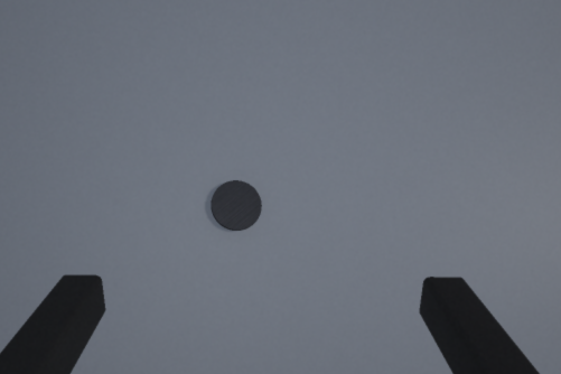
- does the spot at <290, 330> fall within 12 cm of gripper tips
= yep
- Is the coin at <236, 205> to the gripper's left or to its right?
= left
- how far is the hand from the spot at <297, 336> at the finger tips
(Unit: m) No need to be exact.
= 0.09
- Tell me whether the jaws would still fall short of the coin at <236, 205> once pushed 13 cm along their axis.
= nope
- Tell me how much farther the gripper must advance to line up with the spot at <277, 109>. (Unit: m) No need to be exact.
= 0.12
